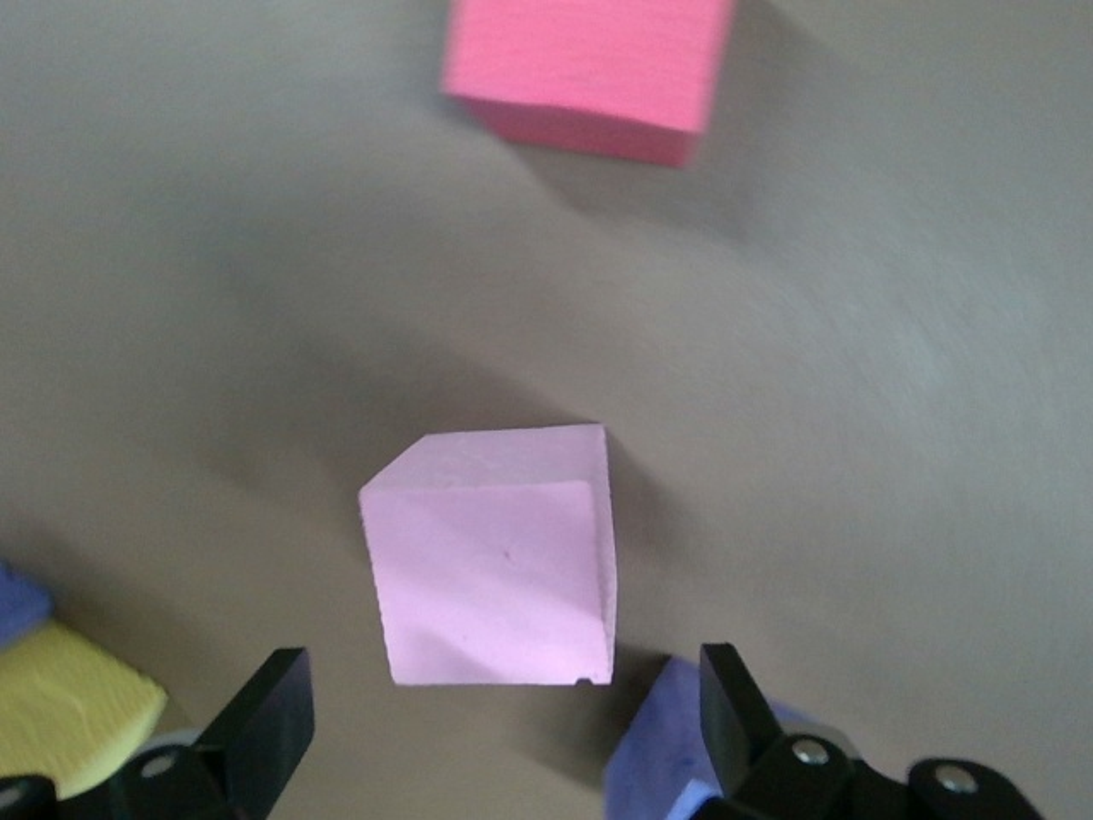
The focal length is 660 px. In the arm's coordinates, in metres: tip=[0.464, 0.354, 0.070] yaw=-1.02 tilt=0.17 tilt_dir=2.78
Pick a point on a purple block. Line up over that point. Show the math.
Purple block: pixel (24, 602)
Where the gripper would land: (511, 639)
Offset right in the image ≈ -0.209 m
Offset up in the image ≈ -0.035 m, ignoring height (the point only appears above the landing spot because of the viewpoint)
Image right, in the arm's axes = (cos(yaw), sin(yaw)) = (cos(-1.02), sin(-1.02)) = (0.523, -0.852)
Image up, in the arm's axes = (-sin(yaw), cos(yaw)) = (0.852, 0.523)
Move = offset right · image right + offset up · image up = -0.209 · (0.523, -0.852) + (-0.035) · (0.852, 0.523) = (-0.139, 0.160) m
Goal = tip + move = (0.464, 0.354) + (-0.139, 0.160) = (0.325, 0.514) m
Length of the move = √((-0.139)² + 0.160²) = 0.212 m
Lined up to begin with (within 0.02 m)? 0.212 ≥ 0.02, so no
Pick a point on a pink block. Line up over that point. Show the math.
Pink block: pixel (487, 525)
Where the gripper would land: (511, 639)
Offset right in the image ≈ -0.006 m
Offset up in the image ≈ 0.031 m
Image right, in the arm's axes = (cos(yaw), sin(yaw)) = (cos(-1.02), sin(-1.02)) = (0.523, -0.852)
Image up, in the arm's axes = (-sin(yaw), cos(yaw)) = (0.852, 0.523)
Move = offset right · image right + offset up · image up = -0.006 · (0.523, -0.852) + 0.031 · (0.852, 0.523) = (0.023, 0.021) m
Goal = tip + move = (0.464, 0.354) + (0.023, 0.021) = (0.487, 0.375) m
Length of the move = √(0.023² + 0.021²) = 0.031 m
Lined up to begin with (within 0.02 m)? 0.031 ≥ 0.02, so no
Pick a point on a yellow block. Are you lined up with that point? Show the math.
Yellow block: pixel (77, 709)
Where the gripper would land: (511, 639)
Offset right in the image ≈ -0.175 m
Offset up in the image ≈ -0.066 m
Image right, in the arm's axes = (cos(yaw), sin(yaw)) = (cos(-1.02), sin(-1.02)) = (0.523, -0.852)
Image up, in the arm's axes = (-sin(yaw), cos(yaw)) = (0.852, 0.523)
Move = offset right · image right + offset up · image up = -0.175 · (0.523, -0.852) + (-0.066) · (0.852, 0.523) = (-0.148, 0.115) m
Goal = tip + move = (0.464, 0.354) + (-0.148, 0.115) = (0.316, 0.469) m
Length of the move = √((-0.148)² + 0.115²) = 0.187 m
Lined up (within 0.02 m)? 0.187 ≥ 0.02, so no
